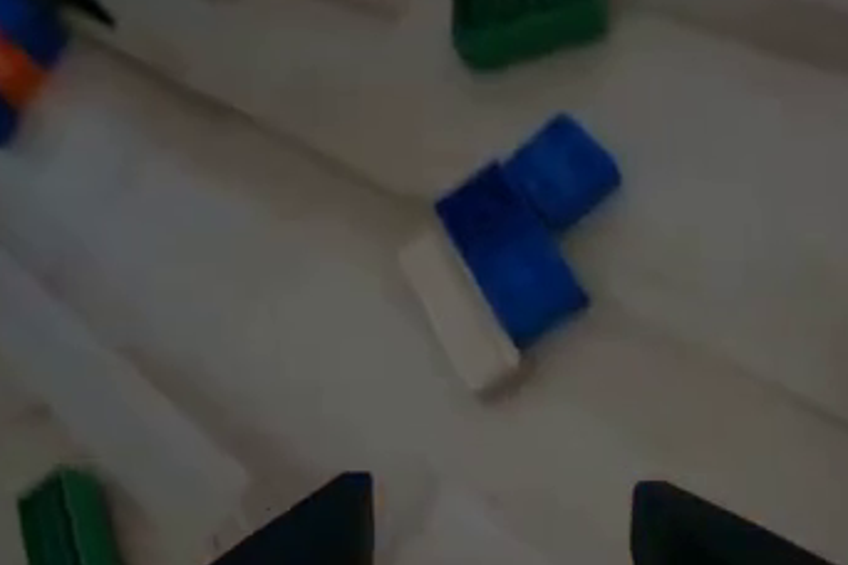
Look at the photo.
> With the gripper opened to 1.4 cm, will the blue brick @ (509, 249) fit between the fingers?
Nope
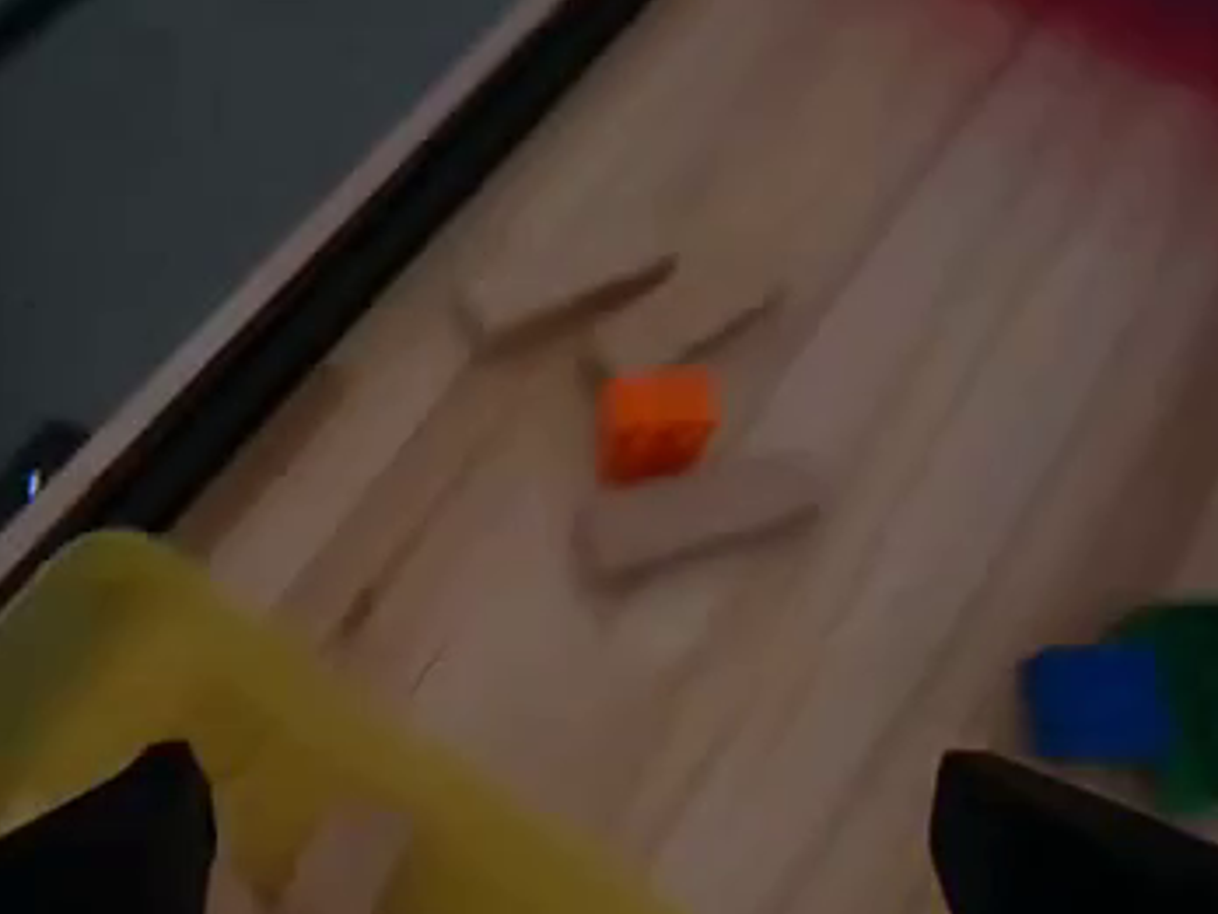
> With the gripper opened to 7 cm, will the orange brick fit between the fingers?
Yep
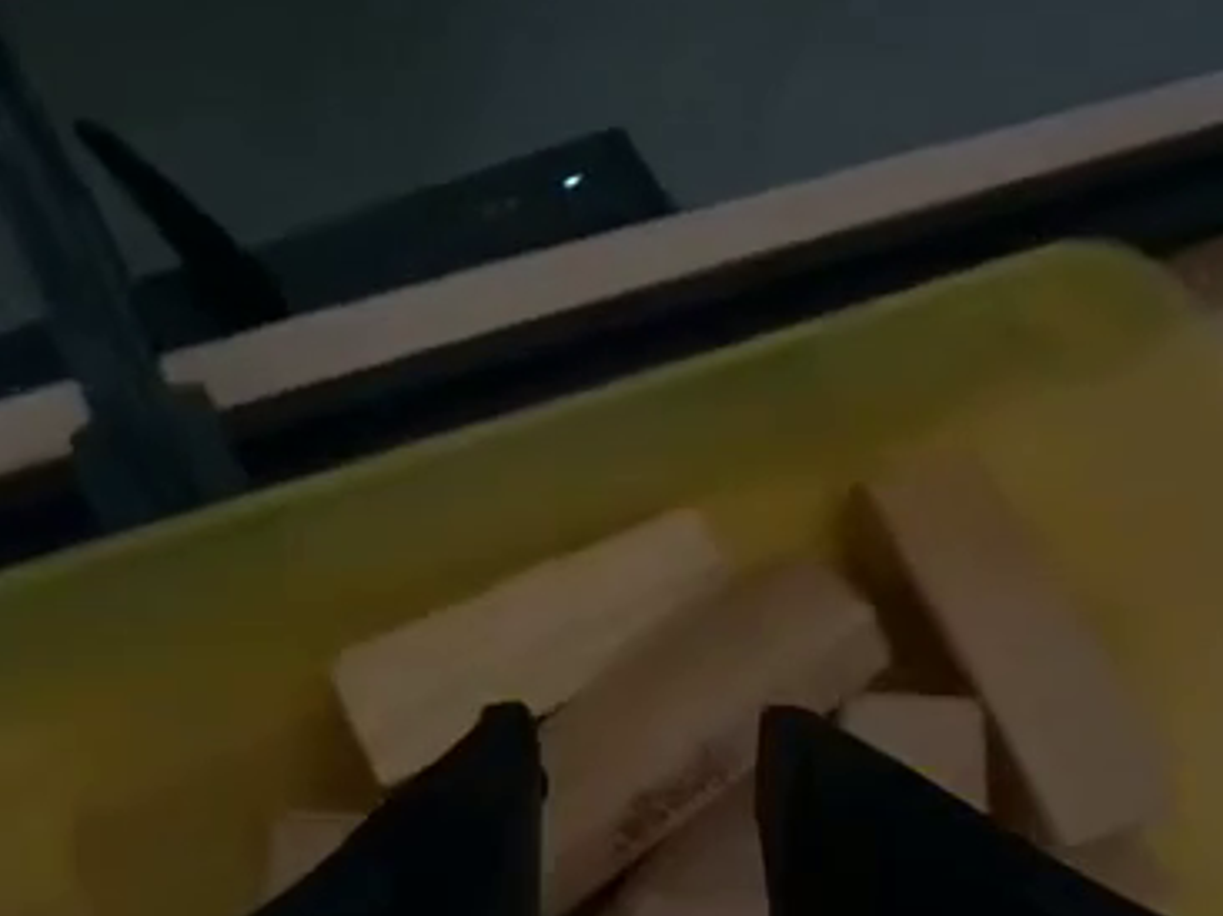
> With the gripper opened to 1 cm, will the tan wooden block @ (512, 646) fit between the fingers?
Nope
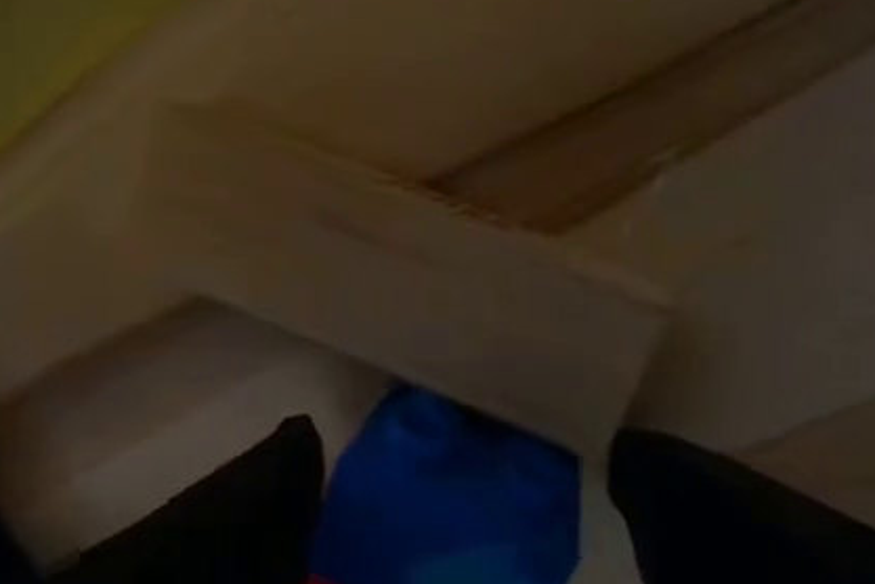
> With the gripper opened to 1 cm, will the plank @ (292, 234) fit between the fingers?
Nope
